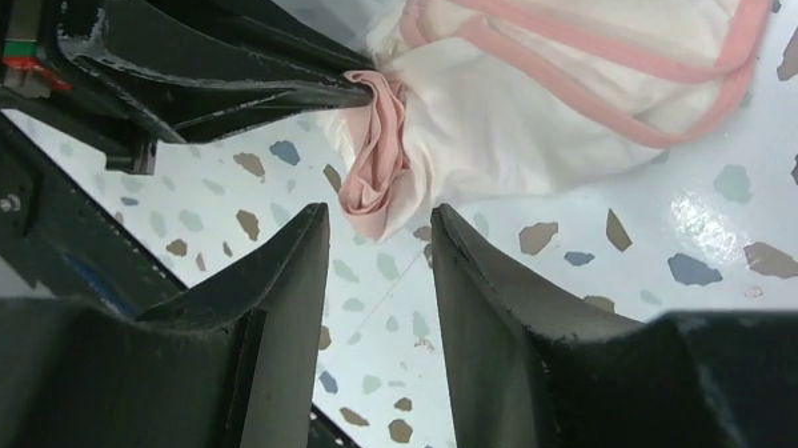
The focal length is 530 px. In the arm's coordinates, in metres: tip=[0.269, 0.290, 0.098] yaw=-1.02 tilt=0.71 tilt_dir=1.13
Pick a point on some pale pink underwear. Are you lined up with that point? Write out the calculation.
Pale pink underwear: at (376, 126)
Spot straight below the gripper: (456, 147)
Gap right in the image: about -0.034 m
Gap up in the image: about 0.007 m
Image right, in the arm's axes = (cos(yaw), sin(yaw)) = (cos(-1.02), sin(-1.02)) = (0.523, -0.852)
Image up, in the arm's axes = (-sin(yaw), cos(yaw)) = (0.852, 0.523)
Move = gap right * image right + gap up * image up = -0.034 * (0.523, -0.852) + 0.007 * (0.852, 0.523) = (-0.012, 0.033) m
New position = tip + move = (0.269, 0.290) + (-0.012, 0.033) = (0.257, 0.323) m
Length of the move = sqrt((-0.012)^2 + 0.033^2) = 0.035 m
Lined up (within 0.02 m)? 0.035 >= 0.02, so no
